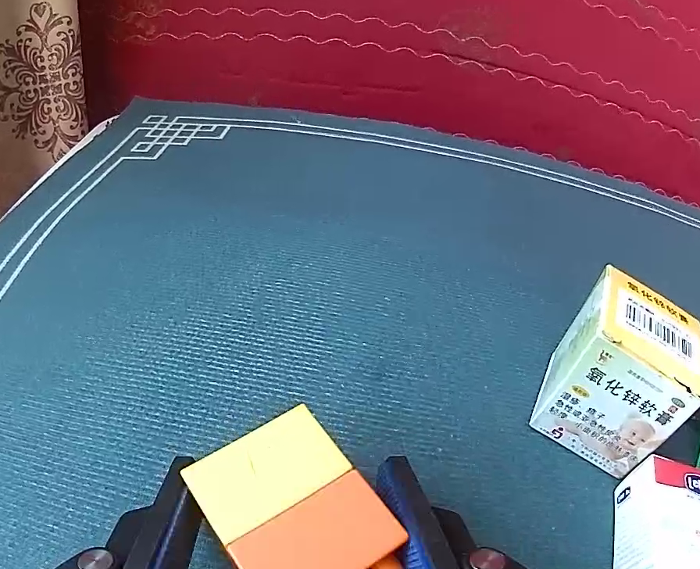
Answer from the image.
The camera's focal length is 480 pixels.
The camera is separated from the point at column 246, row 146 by 31.7 centimeters.
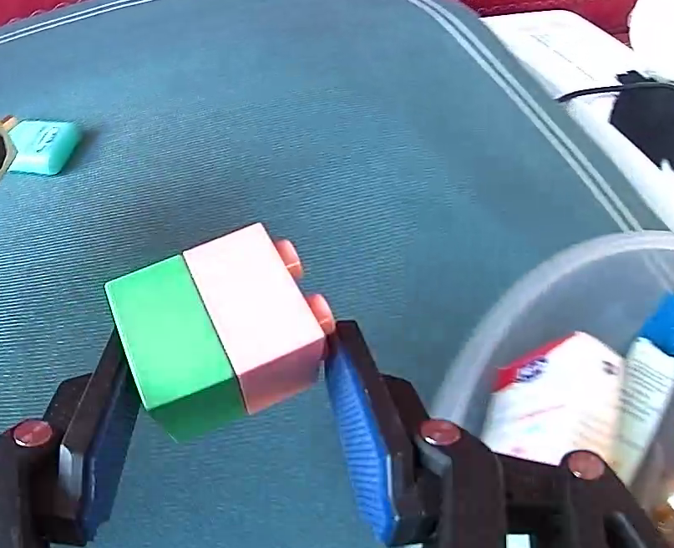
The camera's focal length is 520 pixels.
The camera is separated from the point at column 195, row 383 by 9.3 centimeters.
